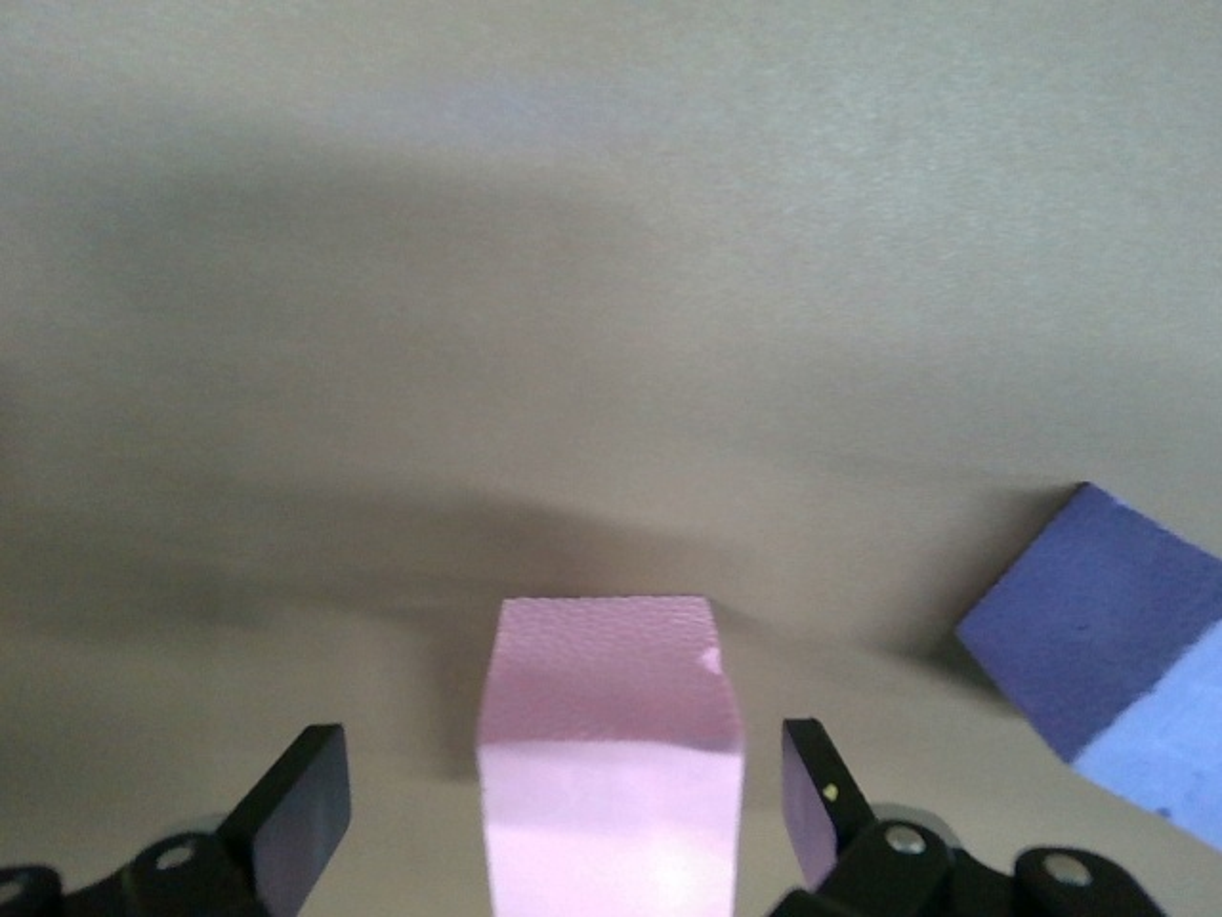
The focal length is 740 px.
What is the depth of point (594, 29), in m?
0.162
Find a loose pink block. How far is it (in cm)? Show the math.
Position in the image: (608, 767)
Edge pixels: (478, 756), (743, 756)
Size in the image = 743 - 478 = 265 px
True size ≈ 5.9 cm
Distance = focal length × true size / size in the image = 740 × 5.9 / 265 = 16.5 cm
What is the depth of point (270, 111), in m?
0.166
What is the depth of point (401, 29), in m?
0.161
